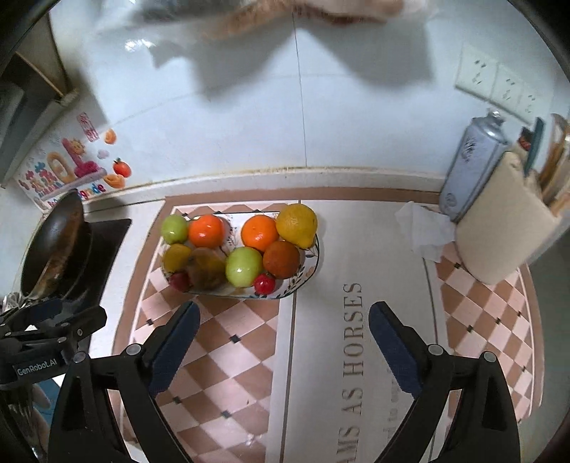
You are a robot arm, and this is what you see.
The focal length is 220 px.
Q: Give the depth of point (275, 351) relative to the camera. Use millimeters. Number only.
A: 282
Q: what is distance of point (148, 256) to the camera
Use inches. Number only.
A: 15.7
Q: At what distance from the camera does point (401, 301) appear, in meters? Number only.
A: 0.297
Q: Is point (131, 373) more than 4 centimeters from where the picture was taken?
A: Yes.
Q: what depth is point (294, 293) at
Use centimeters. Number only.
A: 32.8
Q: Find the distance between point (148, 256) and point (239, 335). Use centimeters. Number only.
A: 26.1
